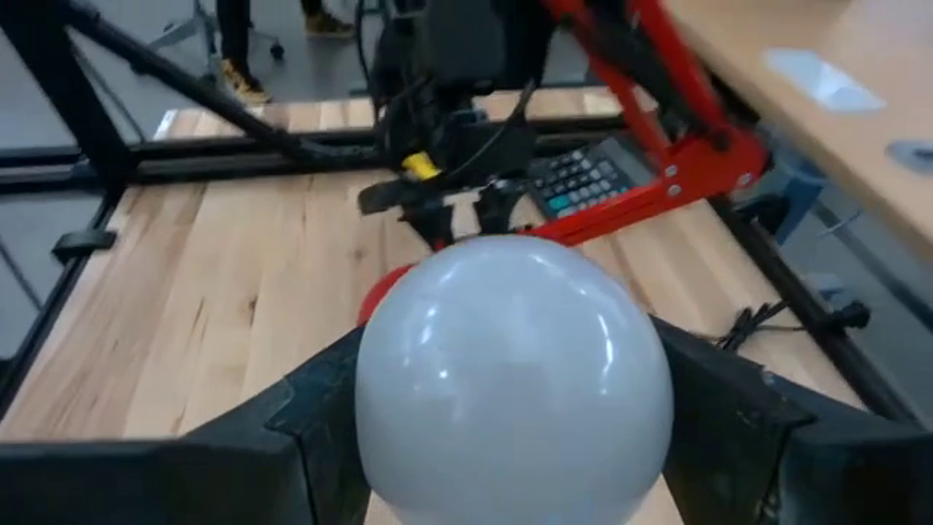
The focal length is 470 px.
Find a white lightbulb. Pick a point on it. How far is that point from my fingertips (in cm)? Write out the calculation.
Where the fingertips would meet: at (511, 342), depth ≈ 10.9 cm
White lightbulb: at (516, 400), depth ≈ 7.2 cm
Forward = object depth − fingertip depth = 7.2 − 10.9 = -3.7 cm
Right of the fingertips ≈ -0.3 cm
Down from the fingertips ≈ 0.3 cm
Distance = √(forward² + right² + down²) = √((-3.7)² + (-0.3)² + 0.3²) = 3.7 cm
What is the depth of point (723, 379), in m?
0.070
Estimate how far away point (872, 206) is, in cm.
52.2
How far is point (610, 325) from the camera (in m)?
0.079
